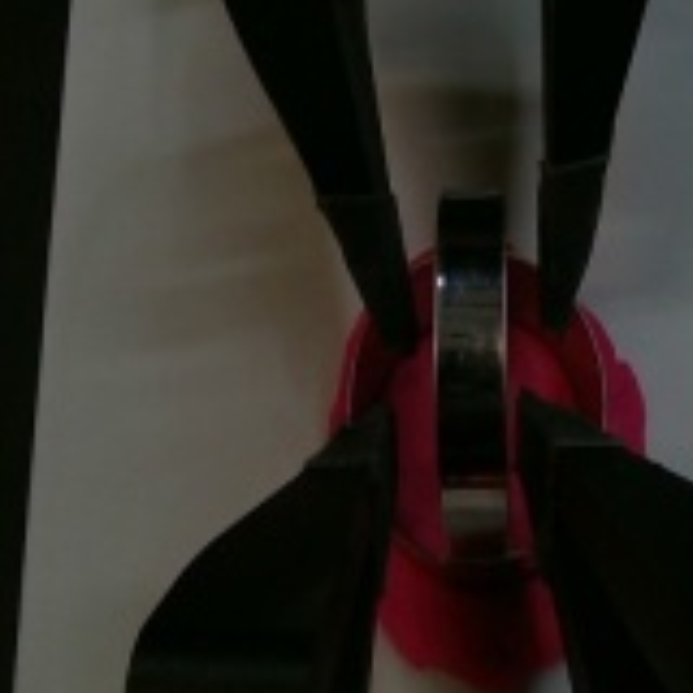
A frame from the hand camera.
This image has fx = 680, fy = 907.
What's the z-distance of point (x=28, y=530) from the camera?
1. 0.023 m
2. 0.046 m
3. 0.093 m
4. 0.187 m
4
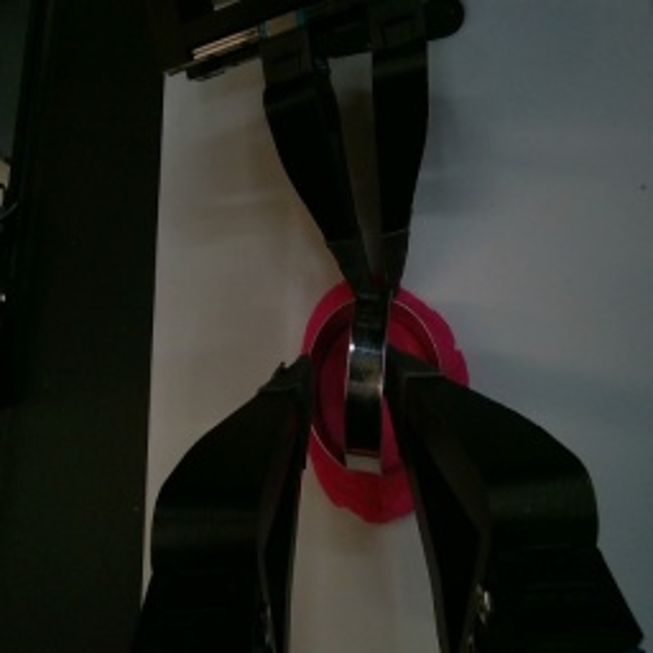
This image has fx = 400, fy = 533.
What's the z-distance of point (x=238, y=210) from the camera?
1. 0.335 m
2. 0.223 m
2
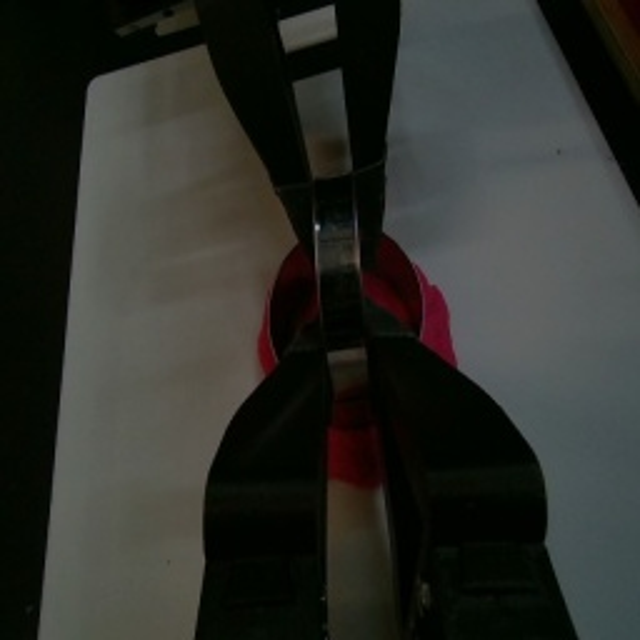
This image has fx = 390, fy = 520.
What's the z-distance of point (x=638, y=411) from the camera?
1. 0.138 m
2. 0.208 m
1
